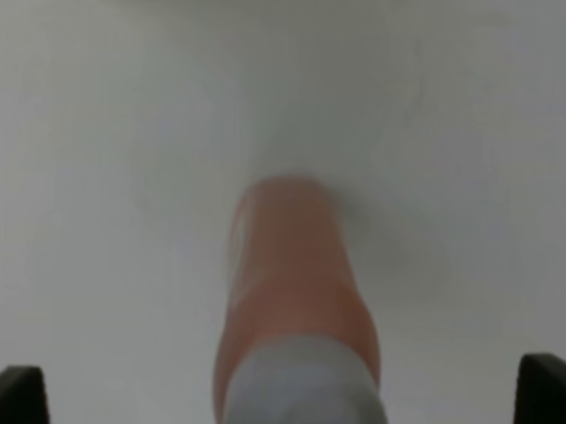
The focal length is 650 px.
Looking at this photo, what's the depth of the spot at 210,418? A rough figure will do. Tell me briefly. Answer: 9 in from the camera.
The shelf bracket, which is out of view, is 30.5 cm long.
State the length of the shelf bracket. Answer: The shelf bracket is 30.5 cm long.
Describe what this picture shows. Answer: A blurry close-up shows a rounded, elongated object, orange-pink with a pale grey near end, on a plain light grey surface, with dark gripper tips at the lower corners.
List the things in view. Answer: An elongated two-tone object, a light grey surface, and two dark gripper tips are in view.
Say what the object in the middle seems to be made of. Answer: It looks like smooth plastic, though the blur makes it hard to be sure.
